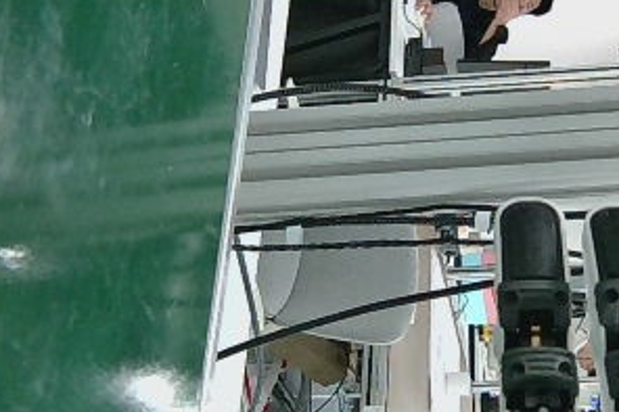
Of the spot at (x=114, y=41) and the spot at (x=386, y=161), the spot at (x=386, y=161) is higher.
